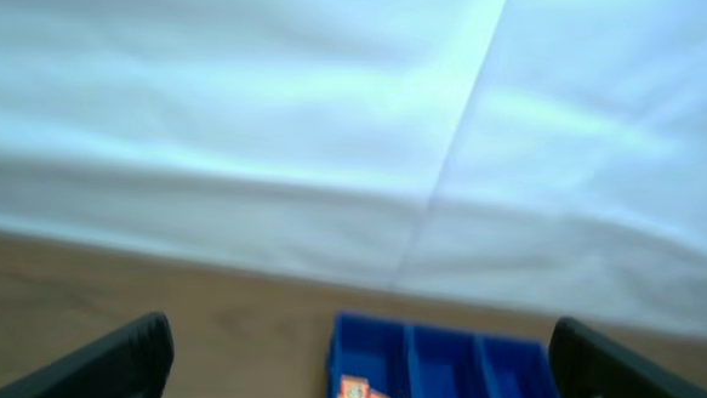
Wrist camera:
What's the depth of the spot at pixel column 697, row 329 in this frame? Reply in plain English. The spot at pixel column 697, row 329 appears at a camera distance of 75.2 centimeters.
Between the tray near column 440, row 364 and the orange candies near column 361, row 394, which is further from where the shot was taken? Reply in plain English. When the orange candies near column 361, row 394 and the tray near column 440, row 364 are compared by camera distance, the farther is the tray.
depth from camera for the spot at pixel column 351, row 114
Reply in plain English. As far as I can tell, the spot at pixel column 351, row 114 is 48.6 centimeters from the camera.
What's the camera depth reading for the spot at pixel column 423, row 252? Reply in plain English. The distance from the camera to the spot at pixel column 423, row 252 comes out to 61.6 centimeters.
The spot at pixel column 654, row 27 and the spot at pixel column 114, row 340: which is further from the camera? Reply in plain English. Ranking the spot at pixel column 654, row 27 and the spot at pixel column 114, row 340 by depth, the farther comes out as the spot at pixel column 654, row 27.
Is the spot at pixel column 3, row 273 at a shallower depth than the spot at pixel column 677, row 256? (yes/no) Yes.
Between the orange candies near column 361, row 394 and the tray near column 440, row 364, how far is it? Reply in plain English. A string stretched from the tray near column 440, row 364 to the orange candies near column 361, row 394 would measure 14.8 centimeters.
